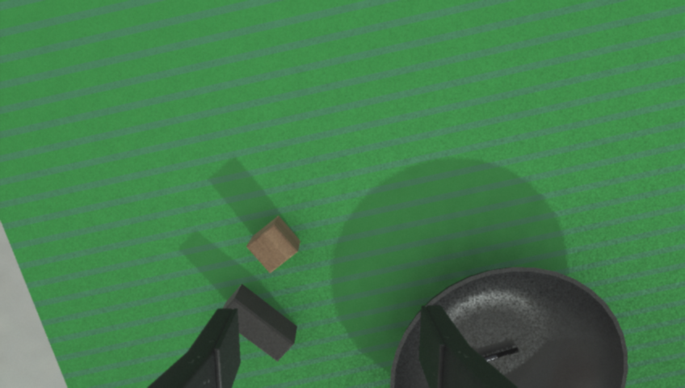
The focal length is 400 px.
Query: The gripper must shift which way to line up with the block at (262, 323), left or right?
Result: Looks like left.
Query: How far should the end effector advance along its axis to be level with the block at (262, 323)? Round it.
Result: Around 11 cm to go.
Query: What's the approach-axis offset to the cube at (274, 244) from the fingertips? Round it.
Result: 11 cm ahead.
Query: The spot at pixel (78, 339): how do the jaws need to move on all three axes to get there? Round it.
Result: You'd move 20 cm left, 8 cm down and 14 cm forward.
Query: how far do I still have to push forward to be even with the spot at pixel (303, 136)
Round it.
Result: Estimated 14 cm.
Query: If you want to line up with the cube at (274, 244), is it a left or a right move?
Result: For the cube at (274, 244), it's left.
